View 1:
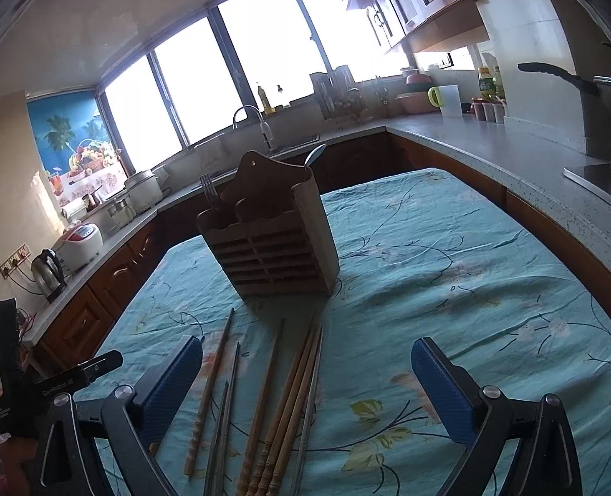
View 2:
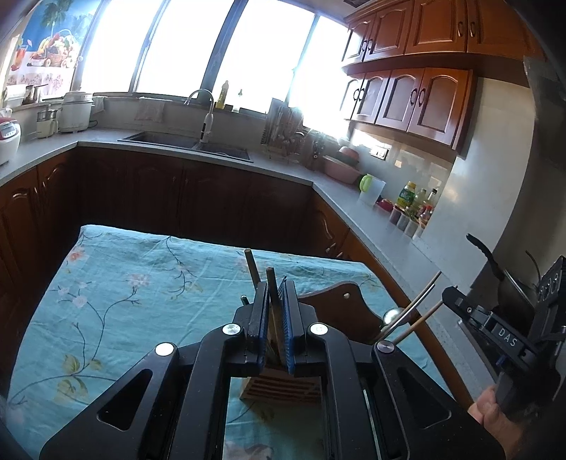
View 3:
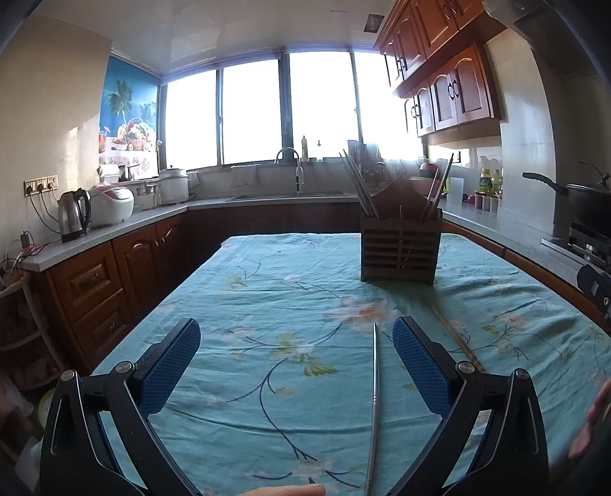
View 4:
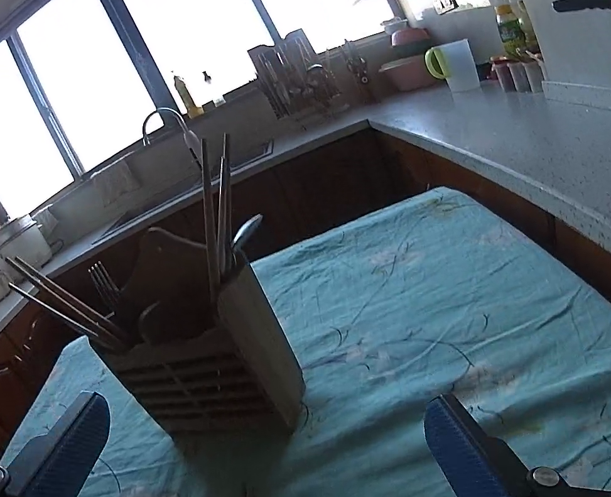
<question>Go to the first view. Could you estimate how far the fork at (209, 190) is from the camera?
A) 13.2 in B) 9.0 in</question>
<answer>A)</answer>
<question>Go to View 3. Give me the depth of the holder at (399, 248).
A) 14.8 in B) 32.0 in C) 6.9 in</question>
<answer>A)</answer>
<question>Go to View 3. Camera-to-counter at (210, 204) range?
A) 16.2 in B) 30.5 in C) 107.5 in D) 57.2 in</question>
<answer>D)</answer>
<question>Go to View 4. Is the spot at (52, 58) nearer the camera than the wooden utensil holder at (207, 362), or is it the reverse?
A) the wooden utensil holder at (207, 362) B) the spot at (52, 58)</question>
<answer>A)</answer>
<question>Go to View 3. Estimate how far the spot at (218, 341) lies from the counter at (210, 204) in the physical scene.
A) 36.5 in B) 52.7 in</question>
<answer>B)</answer>
